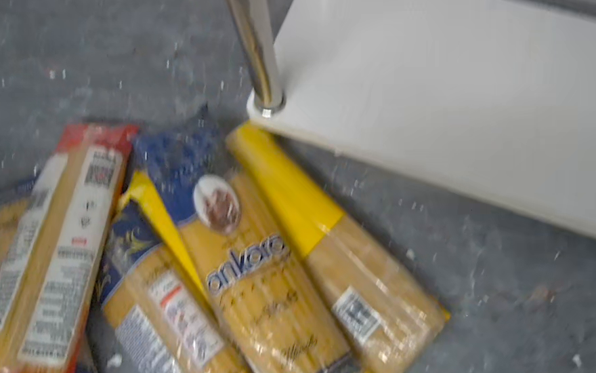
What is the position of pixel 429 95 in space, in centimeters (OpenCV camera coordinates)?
(12.0, -7.7, 41.1)

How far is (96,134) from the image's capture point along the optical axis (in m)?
0.46

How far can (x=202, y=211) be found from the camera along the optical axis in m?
0.40

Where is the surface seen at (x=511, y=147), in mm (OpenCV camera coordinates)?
(185, -31, 387)

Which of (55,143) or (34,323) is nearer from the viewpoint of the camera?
(34,323)

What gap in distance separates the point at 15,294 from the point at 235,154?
21.4 centimetres

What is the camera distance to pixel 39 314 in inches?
14.77

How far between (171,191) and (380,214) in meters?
0.20

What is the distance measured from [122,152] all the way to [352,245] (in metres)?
0.25

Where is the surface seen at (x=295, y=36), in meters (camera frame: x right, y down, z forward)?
(-0.002, -0.138, 0.450)

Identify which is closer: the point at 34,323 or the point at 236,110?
the point at 34,323

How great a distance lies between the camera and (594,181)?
37.0 cm

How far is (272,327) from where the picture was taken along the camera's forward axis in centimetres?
36.0

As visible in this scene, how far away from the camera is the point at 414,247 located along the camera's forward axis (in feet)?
1.40

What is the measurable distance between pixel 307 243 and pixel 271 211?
0.146 feet

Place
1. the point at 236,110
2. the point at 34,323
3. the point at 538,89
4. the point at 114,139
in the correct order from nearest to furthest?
the point at 34,323 < the point at 538,89 < the point at 114,139 < the point at 236,110

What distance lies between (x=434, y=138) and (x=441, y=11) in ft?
0.43

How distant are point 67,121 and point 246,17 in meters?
0.30

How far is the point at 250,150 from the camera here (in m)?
0.45

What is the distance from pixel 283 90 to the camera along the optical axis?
0.43 m

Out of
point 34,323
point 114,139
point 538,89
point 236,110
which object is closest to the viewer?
point 34,323

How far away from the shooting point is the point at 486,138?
0.39 meters

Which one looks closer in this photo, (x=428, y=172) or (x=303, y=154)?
(x=428, y=172)
